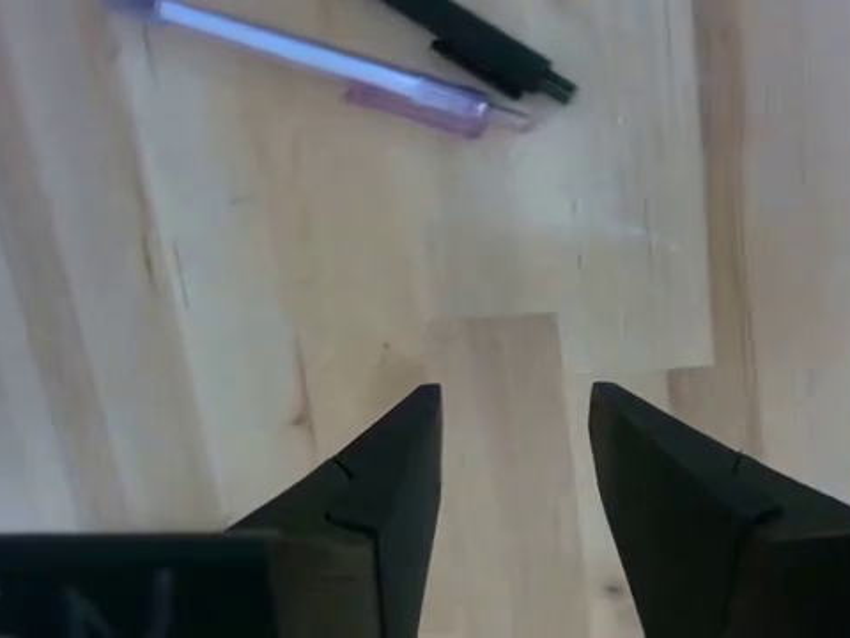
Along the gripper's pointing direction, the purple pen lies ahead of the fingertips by 8.3 cm.
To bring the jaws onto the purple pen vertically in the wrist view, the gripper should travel 5.5 cm up.
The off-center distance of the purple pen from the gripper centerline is 1.8 cm left.
